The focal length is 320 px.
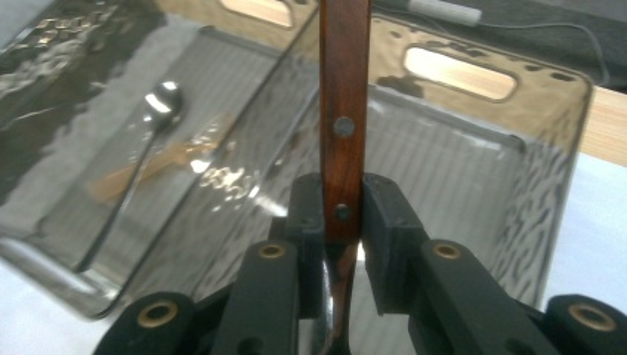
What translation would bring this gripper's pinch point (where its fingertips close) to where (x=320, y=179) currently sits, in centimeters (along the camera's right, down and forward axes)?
(-0.7, -0.6, -2.2)

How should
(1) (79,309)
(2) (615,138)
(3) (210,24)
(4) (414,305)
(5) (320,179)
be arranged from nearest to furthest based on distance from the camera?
(4) (414,305) → (5) (320,179) → (1) (79,309) → (2) (615,138) → (3) (210,24)

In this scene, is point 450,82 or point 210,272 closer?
point 210,272

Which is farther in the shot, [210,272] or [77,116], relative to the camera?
[77,116]

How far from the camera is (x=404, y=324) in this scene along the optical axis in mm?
218

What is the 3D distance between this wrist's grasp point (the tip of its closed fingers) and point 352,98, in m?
0.04

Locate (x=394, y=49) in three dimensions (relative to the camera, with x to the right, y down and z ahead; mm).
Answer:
(64, -102, 255)

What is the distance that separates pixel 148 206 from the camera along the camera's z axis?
0.27 metres

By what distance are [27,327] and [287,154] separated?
235 mm

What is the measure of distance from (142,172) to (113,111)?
0.246 ft

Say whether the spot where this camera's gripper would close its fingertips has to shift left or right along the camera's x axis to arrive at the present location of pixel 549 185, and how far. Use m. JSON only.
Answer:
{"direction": "right", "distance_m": 0.132}

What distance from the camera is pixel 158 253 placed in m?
0.18

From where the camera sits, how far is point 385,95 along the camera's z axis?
0.29m

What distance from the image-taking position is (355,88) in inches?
3.15

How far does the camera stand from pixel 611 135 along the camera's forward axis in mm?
247

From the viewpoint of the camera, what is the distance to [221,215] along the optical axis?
0.20 m

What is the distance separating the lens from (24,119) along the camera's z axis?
282 mm

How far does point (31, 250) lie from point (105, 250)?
6.5cm

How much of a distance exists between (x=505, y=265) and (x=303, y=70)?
20.2cm

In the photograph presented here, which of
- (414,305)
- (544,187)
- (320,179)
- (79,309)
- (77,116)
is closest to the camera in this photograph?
(414,305)

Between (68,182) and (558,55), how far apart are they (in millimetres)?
1491

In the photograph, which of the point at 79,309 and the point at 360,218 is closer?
the point at 360,218

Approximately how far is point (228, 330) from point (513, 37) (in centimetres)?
150.6

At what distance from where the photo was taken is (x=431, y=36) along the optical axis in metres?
0.23

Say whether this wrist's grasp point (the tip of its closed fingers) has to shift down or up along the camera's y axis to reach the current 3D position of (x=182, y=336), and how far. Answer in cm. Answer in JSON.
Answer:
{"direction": "down", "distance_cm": 1.9}

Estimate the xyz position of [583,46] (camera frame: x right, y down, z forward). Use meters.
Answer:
(0.988, -0.480, 1.168)

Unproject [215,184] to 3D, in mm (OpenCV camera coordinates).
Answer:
(-63, 4, 206)
